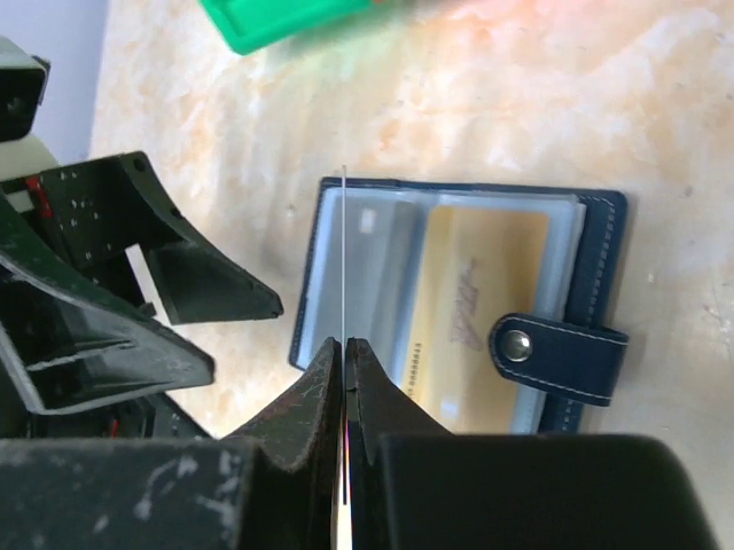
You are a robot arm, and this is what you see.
Operator: The spot at (43, 79) or the spot at (114, 36), farther from camera?
Robot: The spot at (114, 36).
Operator: Kindly provide the distance between the spot at (43, 79) and the spot at (693, 257). Use cm.
Robot: Around 27.2 cm.
Operator: What depth would a depth sensor at the camera report for the spot at (405, 309)? Use cm.
Robot: Around 20.7 cm.
